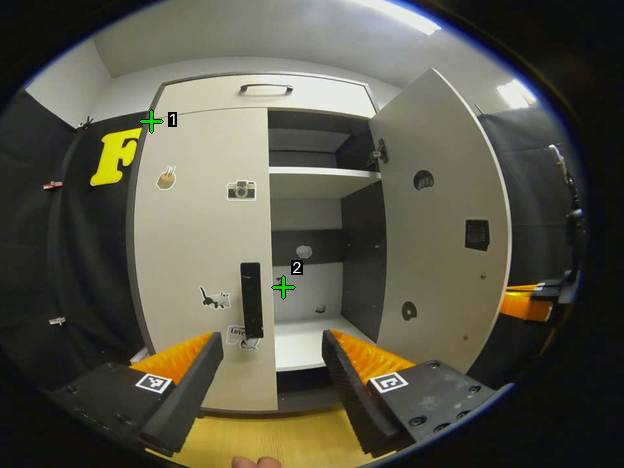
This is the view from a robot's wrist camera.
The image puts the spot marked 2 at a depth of 676 millimeters.
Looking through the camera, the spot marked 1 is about 283 millimeters away.
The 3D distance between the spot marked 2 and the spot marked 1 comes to 674 millimeters.
